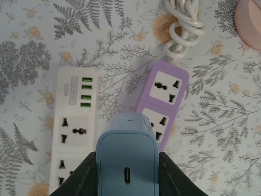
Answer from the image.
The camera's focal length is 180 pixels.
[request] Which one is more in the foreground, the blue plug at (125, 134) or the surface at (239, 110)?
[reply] the blue plug at (125, 134)
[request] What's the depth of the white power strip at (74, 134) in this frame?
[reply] roughly 208 mm
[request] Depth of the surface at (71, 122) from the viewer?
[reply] roughly 209 mm
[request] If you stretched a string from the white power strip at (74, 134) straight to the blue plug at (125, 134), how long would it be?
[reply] roughly 147 mm
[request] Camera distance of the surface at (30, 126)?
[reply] roughly 233 mm
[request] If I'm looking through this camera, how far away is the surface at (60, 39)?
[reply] roughly 247 mm
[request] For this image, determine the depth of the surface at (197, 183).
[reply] roughly 246 mm
